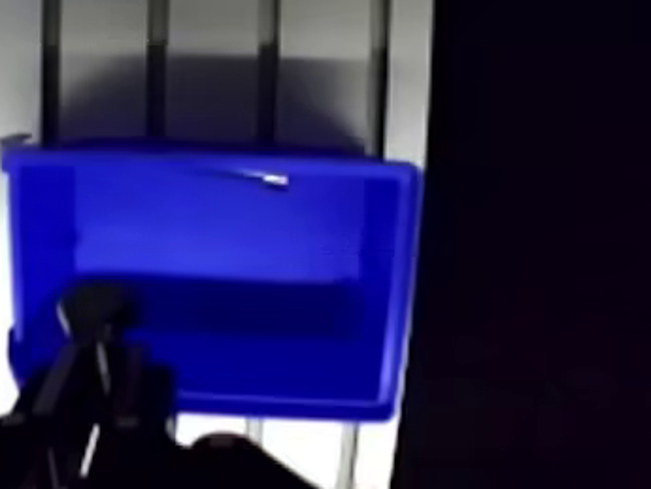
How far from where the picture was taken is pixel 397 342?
278mm

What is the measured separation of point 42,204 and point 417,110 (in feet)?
0.575

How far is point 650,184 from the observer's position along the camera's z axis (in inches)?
51.18

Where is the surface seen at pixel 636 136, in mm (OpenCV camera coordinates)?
(592, -209, 1272)

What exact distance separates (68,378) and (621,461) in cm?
155.4

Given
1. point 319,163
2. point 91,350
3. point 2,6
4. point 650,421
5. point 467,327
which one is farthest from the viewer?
point 650,421

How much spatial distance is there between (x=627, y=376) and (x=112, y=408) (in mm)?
1455

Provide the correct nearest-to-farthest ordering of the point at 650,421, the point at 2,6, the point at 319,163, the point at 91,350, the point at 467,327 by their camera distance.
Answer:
the point at 91,350
the point at 319,163
the point at 2,6
the point at 467,327
the point at 650,421

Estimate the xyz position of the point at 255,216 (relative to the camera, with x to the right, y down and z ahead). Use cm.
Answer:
(-3.2, -1.3, 33.3)

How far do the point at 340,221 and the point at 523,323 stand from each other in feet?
3.519

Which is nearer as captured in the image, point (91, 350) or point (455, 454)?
point (91, 350)

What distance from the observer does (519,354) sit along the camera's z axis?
134.6cm

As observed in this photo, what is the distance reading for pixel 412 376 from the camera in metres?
1.321

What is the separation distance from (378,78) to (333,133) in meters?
0.035

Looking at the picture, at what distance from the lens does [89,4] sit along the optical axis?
0.305m

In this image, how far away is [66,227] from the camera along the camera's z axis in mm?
319

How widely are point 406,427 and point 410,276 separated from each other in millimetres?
1128

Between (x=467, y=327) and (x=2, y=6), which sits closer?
(x=2, y=6)

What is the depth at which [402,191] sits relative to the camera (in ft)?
0.879

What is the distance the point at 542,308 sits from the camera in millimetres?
1330

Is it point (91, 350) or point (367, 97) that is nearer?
point (91, 350)

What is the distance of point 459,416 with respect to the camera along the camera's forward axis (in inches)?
53.48

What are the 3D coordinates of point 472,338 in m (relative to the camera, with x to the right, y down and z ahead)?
(0.275, 0.172, 1.323)
